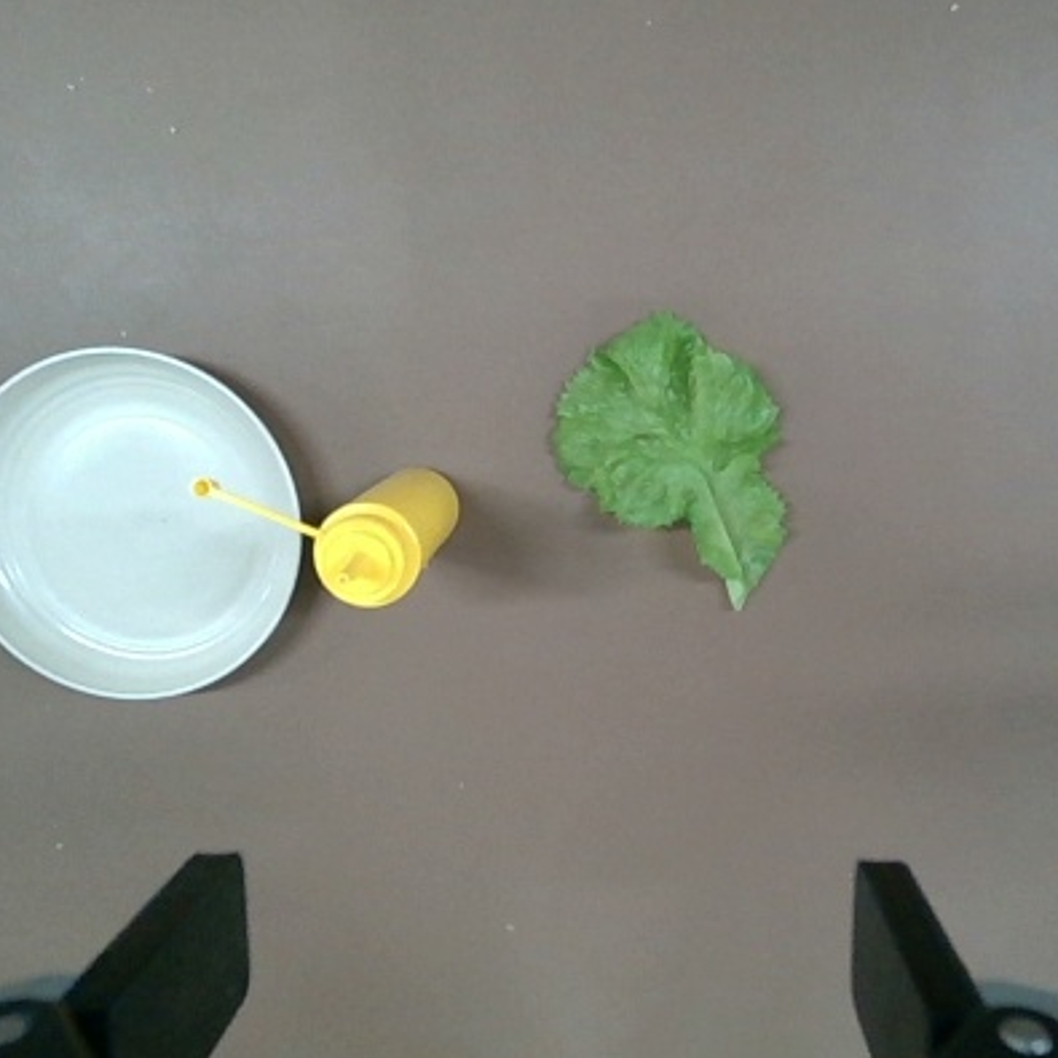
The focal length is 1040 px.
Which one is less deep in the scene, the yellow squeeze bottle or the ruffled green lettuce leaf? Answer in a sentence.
Of the yellow squeeze bottle and the ruffled green lettuce leaf, the shallower in depth is the yellow squeeze bottle.

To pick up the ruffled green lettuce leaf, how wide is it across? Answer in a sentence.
In reality, the ruffled green lettuce leaf is 5.6 inches wide.

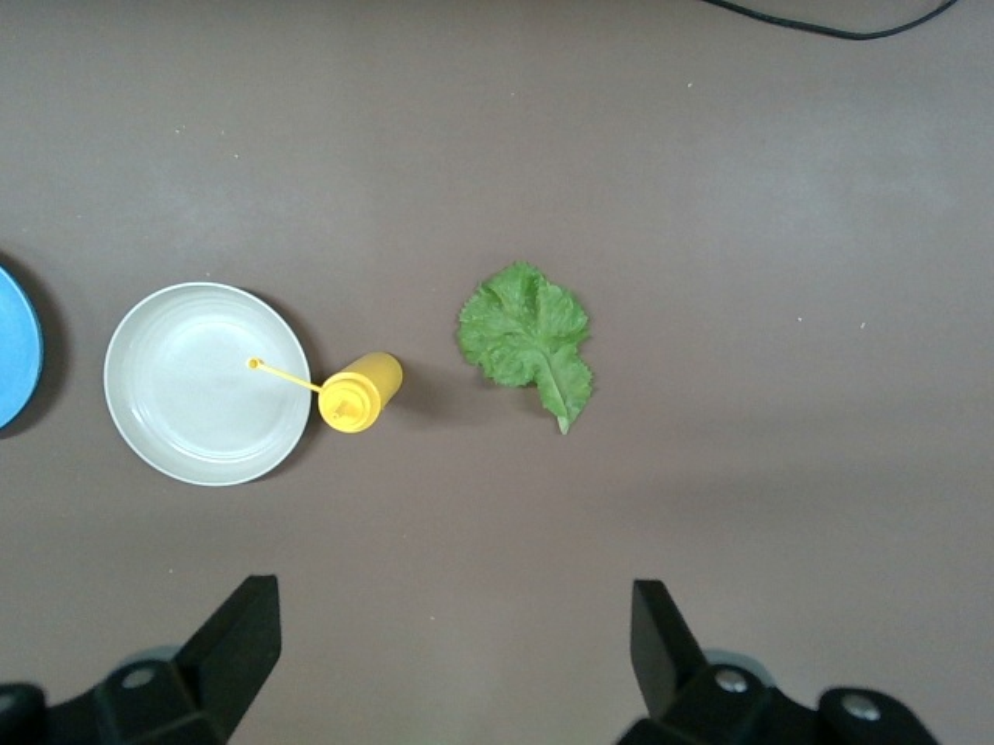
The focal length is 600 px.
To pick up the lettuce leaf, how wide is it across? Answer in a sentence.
In reality, the lettuce leaf is 5.6 inches wide.

